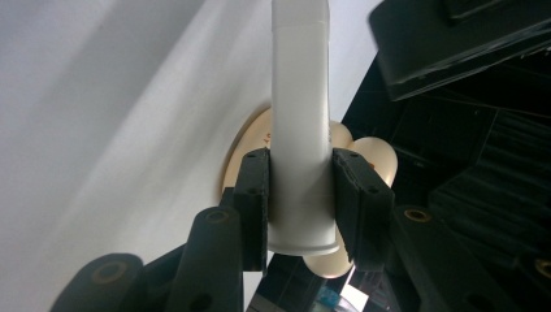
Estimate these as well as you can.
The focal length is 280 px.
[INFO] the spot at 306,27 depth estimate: 8.8cm.
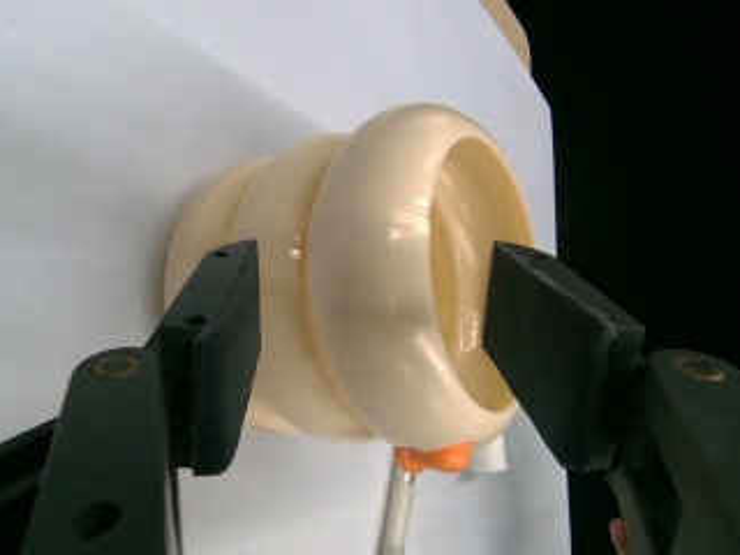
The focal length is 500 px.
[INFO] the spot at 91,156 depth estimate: 15.0cm.
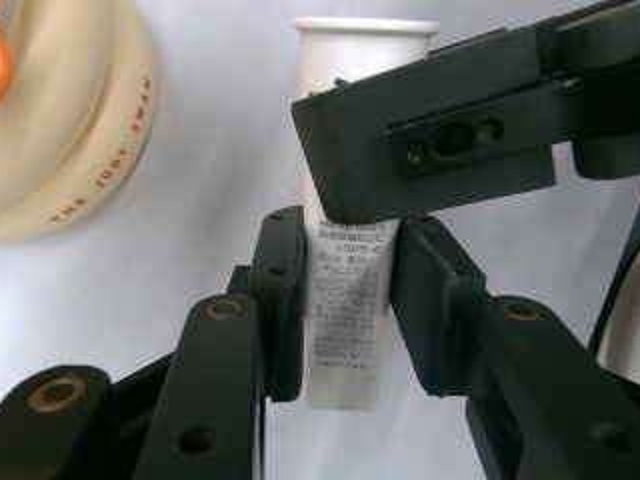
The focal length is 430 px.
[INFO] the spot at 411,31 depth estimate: 7.7cm.
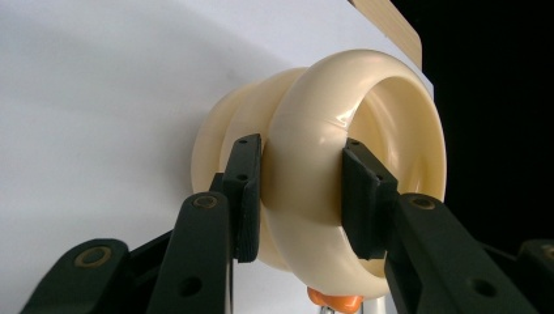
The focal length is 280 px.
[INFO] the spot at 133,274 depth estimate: 6.3cm.
